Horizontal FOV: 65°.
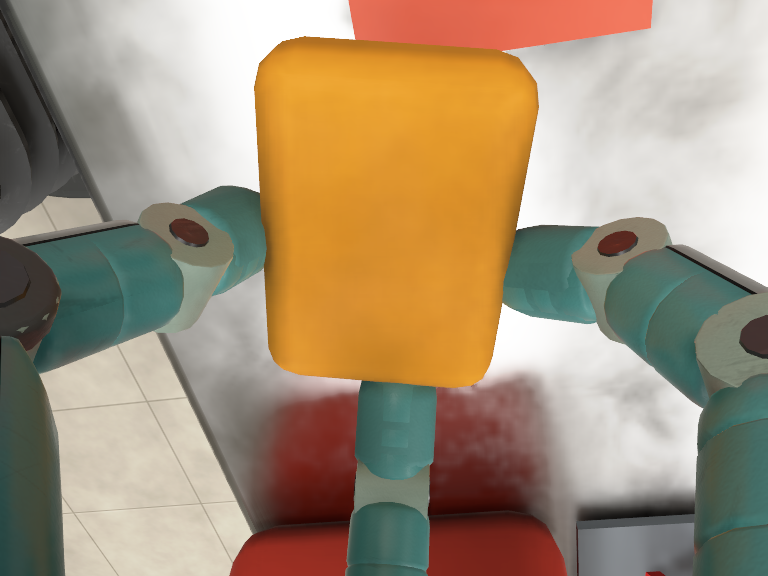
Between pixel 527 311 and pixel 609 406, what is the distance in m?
0.192

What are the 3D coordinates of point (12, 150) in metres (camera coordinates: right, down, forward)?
(-0.290, -0.107, 0.471)

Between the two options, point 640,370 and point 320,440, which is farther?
point 320,440

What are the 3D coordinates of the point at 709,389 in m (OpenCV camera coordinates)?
(0.041, 0.013, 0.076)

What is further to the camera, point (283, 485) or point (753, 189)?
point (283, 485)

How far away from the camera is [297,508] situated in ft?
1.121

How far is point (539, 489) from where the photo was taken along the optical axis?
321 millimetres

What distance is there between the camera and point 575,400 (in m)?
0.285

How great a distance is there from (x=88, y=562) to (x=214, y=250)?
2.213 meters

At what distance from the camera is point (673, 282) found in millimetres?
88

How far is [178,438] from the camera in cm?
157.7

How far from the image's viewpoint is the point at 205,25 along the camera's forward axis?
8.03 inches

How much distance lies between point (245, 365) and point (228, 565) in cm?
184.3

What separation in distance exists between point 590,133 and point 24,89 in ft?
1.543

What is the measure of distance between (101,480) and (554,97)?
181.2cm

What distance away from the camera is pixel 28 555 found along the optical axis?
2.10 inches

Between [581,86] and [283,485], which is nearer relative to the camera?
[581,86]

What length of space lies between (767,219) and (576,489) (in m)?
0.166

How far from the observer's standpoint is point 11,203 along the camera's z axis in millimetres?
490

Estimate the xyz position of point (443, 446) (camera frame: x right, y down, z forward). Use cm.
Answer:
(3.0, 8.1, 30.7)

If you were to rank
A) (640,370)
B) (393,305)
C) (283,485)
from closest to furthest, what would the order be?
(393,305), (640,370), (283,485)

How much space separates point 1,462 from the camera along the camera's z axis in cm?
5.7

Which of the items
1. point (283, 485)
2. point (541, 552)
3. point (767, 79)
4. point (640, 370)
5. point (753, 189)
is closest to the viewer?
point (767, 79)
